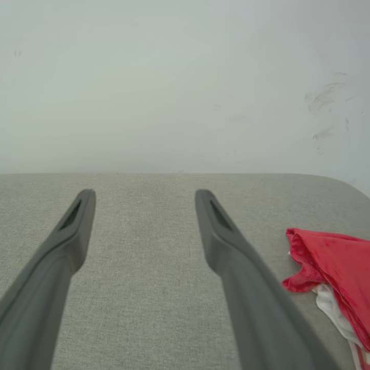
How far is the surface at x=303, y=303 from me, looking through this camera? 28 centimeters
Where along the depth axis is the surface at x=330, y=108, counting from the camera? 65 centimeters
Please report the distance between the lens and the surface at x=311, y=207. 44 centimeters
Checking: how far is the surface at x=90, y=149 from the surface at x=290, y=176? 50 centimeters
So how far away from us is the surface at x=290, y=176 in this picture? 55 centimeters
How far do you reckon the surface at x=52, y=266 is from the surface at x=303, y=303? 29 centimeters
